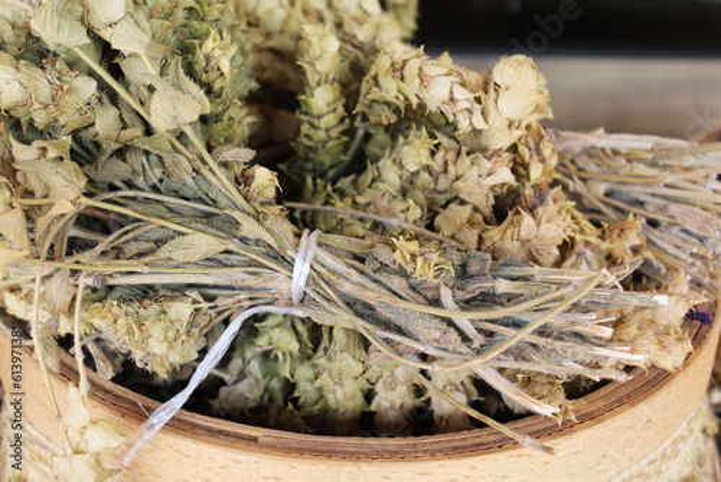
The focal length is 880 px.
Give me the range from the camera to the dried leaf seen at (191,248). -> 288 millimeters
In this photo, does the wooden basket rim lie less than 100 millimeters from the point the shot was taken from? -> Nope
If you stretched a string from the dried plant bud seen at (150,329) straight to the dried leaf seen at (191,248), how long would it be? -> 31 millimeters
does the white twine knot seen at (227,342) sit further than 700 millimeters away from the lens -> Nope
